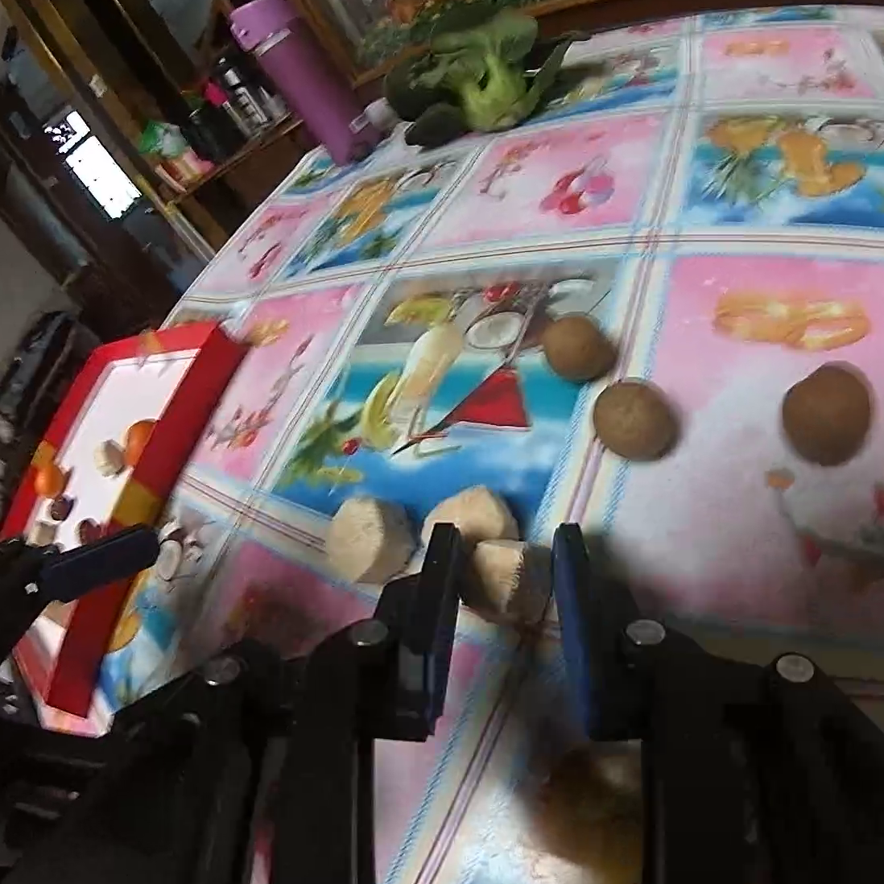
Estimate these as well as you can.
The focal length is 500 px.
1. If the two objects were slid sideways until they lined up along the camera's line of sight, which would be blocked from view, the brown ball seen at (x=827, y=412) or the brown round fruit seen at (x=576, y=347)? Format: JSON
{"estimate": "the brown round fruit"}
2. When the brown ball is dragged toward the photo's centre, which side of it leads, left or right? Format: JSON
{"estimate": "left"}
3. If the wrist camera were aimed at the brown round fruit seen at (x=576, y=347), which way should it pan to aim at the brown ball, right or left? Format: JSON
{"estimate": "right"}
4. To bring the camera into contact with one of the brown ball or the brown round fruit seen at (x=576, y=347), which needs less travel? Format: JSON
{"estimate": "the brown ball"}
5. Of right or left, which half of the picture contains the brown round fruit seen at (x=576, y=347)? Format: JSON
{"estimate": "right"}
